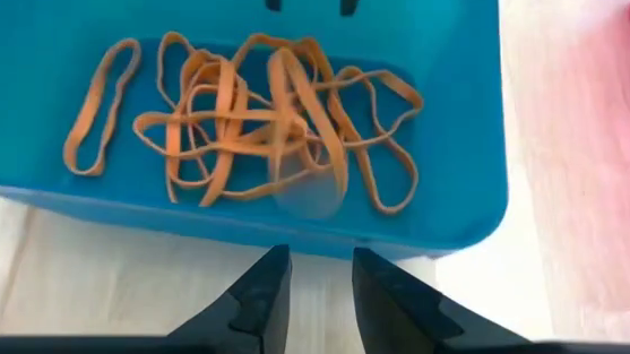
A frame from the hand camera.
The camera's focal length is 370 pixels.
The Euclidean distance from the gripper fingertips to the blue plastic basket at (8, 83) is fifteen centimetres.
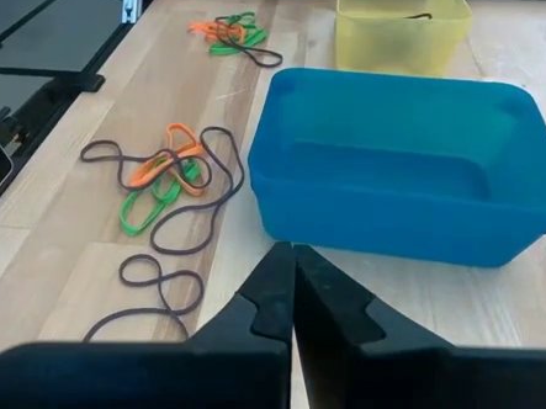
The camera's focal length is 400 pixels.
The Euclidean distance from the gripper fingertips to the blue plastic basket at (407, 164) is twenty-five centimetres.
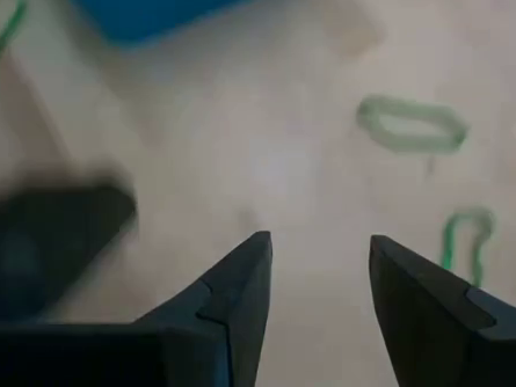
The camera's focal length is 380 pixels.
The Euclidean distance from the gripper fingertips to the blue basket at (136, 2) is nineteen centimetres.
